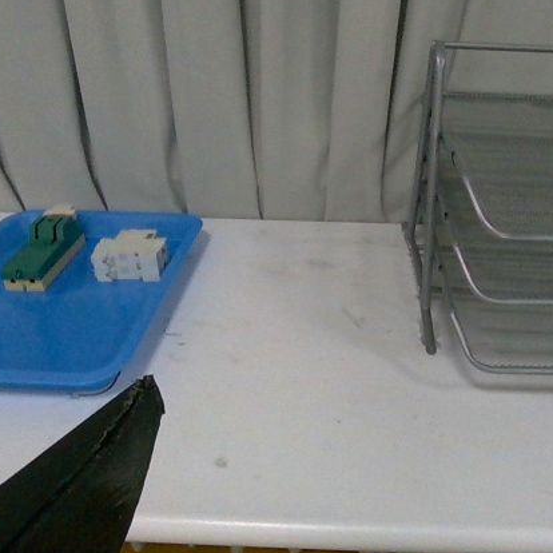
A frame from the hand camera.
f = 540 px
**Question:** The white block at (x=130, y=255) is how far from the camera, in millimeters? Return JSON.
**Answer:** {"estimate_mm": 603}

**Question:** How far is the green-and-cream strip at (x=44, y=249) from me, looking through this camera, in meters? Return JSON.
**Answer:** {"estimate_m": 0.628}

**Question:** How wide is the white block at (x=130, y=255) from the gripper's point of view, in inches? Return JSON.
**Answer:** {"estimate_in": 3.3}

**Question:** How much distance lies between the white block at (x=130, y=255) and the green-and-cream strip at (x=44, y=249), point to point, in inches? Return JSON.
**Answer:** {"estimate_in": 4.5}

